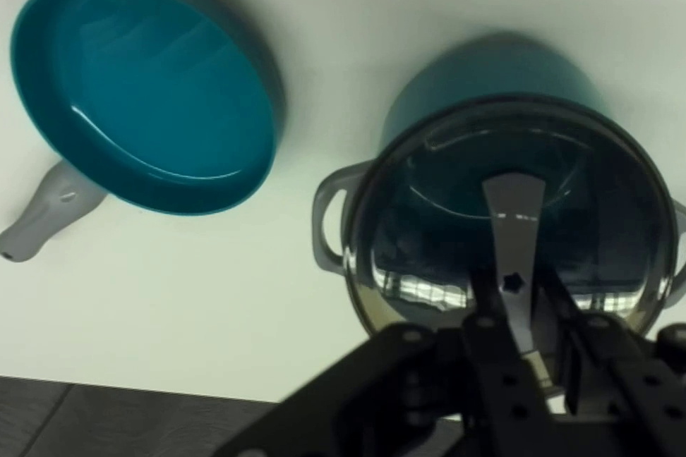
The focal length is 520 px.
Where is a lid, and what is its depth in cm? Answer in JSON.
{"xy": [517, 156], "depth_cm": 16.3}
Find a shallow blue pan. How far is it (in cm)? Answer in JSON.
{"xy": [147, 80], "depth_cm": 24.7}
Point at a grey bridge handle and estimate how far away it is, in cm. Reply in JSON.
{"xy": [68, 196], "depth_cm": 27.0}
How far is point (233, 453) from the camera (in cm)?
8.6
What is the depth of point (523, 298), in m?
0.158
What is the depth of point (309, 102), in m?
0.251
